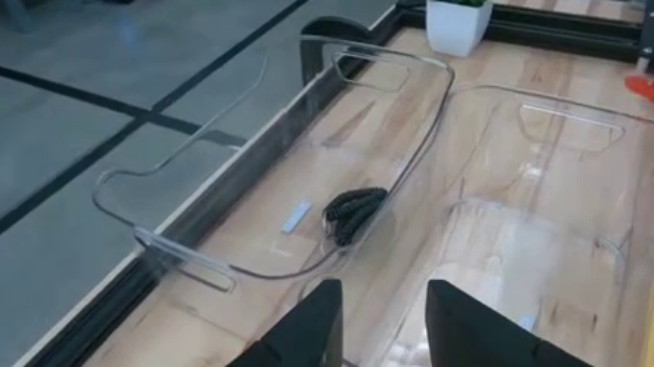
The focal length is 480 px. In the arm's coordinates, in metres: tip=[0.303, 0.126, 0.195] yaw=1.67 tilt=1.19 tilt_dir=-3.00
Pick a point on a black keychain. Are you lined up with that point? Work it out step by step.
Black keychain: at (355, 209)
Where the gripper would land, going straight down: below the image
Error right in the image: about -0.019 m
Error up in the image: about 0.239 m
Image right, in the arm's axes = (cos(yaw), sin(yaw)) = (cos(1.67), sin(1.67)) = (-0.099, 0.995)
Image up, in the arm's axes = (-sin(yaw), cos(yaw)) = (-0.995, -0.099)
Move = error right * image right + error up * image up = -0.019 * (-0.099, 0.995) + 0.239 * (-0.995, -0.099) = (-0.236, -0.043) m
Goal = tip + move = (0.303, 0.126) + (-0.236, -0.043) = (0.067, 0.083) m
Distance to move = sqrt((-0.236)^2 + (-0.043)^2) = 0.240 m
Lined up (within 0.02 m)? 0.240 >= 0.02, so no
